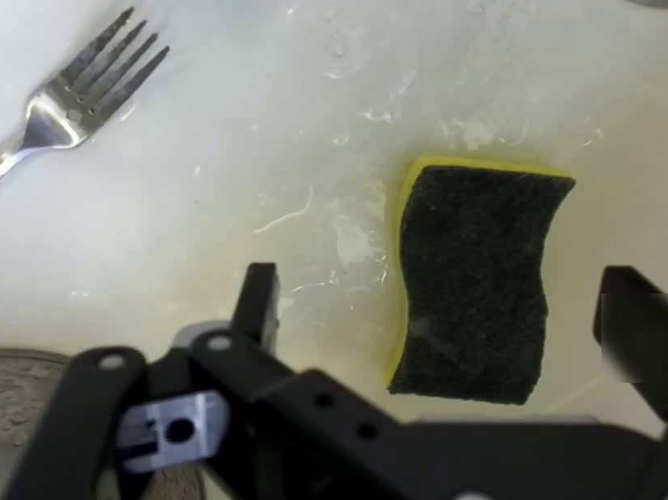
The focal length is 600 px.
- In the real world, how wide is the sponge located at (x=478, y=206)? Tell me briefly.
- 6.9 cm wide.
- What's the real length of the sponge located at (x=478, y=206), longest dimension? Tell me briefly.
- Approximately 11.6 cm.
- Give me the depth of the fork located at (x=76, y=101). Tell me briefly.
- About 25.2 cm.
- How far is the sponge located at (x=478, y=206) from where the picture was taken? Answer in a sentence.
- It's 26.6 cm away.
